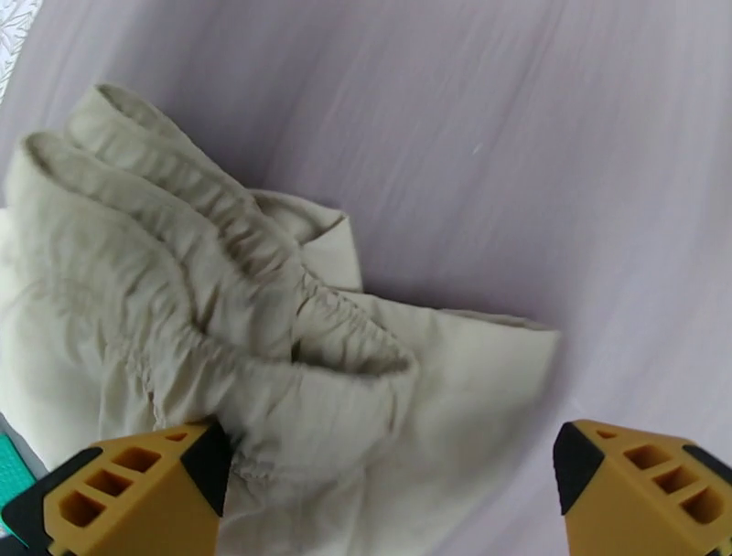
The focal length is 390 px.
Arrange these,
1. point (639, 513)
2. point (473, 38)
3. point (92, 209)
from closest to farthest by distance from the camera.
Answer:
point (639, 513)
point (92, 209)
point (473, 38)

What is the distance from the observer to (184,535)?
6.3 centimetres

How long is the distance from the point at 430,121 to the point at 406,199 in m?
0.027

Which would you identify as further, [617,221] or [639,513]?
[617,221]

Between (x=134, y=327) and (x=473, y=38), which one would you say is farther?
(x=473, y=38)

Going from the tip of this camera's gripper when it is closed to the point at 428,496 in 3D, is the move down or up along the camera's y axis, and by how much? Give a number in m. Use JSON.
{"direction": "down", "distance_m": 0.036}

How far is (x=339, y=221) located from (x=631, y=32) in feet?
0.444

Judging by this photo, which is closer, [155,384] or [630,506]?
[630,506]

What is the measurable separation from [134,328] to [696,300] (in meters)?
0.187

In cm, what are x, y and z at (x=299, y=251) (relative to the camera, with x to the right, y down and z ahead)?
(-2.4, -0.6, 11.6)

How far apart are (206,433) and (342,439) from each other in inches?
1.63

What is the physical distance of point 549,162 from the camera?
11.0 cm

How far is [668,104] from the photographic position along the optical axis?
98 mm

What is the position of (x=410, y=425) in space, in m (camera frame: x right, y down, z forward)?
(0.011, 0.051, 0.120)

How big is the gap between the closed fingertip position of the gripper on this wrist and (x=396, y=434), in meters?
0.029

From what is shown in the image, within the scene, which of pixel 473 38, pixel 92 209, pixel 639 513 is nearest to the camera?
pixel 639 513

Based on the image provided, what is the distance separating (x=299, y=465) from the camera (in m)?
0.102

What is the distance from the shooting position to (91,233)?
0.088m

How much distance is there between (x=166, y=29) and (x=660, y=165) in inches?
8.57

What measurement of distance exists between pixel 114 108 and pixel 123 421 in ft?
0.335

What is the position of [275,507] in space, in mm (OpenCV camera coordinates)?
(-34, 79, 107)

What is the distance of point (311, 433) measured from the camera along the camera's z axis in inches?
3.99

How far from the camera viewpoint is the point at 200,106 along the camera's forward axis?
5.17 inches

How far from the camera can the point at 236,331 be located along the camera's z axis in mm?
97

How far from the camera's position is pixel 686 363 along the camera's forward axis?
10.5 centimetres

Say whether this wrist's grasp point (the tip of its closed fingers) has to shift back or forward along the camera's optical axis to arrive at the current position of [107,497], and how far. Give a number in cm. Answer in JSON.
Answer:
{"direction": "back", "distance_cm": 4.4}

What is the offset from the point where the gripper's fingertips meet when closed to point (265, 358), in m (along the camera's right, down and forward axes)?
(-0.033, -0.025, 0.009)
